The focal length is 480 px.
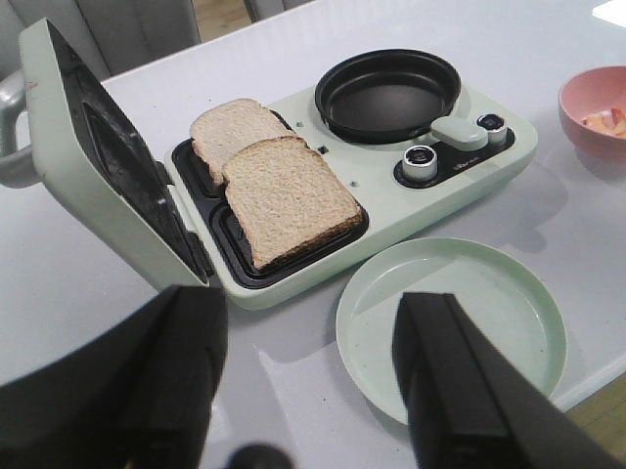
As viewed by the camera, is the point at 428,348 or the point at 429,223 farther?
the point at 429,223

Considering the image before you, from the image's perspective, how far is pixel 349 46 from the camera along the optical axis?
78.2 cm

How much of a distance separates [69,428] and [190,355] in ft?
0.092

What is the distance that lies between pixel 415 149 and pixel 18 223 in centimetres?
50.3

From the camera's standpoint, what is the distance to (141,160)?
44.9 centimetres

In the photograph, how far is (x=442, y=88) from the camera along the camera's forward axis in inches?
22.22

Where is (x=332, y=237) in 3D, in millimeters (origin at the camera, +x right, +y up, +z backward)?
(17, -23, -435)

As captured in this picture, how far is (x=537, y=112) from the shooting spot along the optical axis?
23.44 inches

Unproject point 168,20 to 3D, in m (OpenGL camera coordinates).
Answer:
(-0.352, 0.468, -1.173)

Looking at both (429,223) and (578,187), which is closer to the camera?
(429,223)

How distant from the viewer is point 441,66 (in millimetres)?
566

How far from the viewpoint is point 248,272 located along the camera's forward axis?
427 mm

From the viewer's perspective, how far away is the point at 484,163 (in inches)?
18.37

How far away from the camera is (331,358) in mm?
420

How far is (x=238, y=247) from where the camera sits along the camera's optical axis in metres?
0.450

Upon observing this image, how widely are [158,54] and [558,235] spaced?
3.539ft

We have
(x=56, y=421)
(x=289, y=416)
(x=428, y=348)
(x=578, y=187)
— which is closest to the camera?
(x=56, y=421)

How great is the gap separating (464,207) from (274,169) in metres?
0.206

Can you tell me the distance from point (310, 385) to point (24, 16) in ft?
3.682

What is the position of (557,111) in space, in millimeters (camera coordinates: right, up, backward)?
(297, 123, -591)

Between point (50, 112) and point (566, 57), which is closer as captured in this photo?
point (50, 112)

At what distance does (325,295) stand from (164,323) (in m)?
0.374

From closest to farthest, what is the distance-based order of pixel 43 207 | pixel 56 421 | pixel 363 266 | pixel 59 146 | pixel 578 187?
1. pixel 56 421
2. pixel 59 146
3. pixel 363 266
4. pixel 578 187
5. pixel 43 207
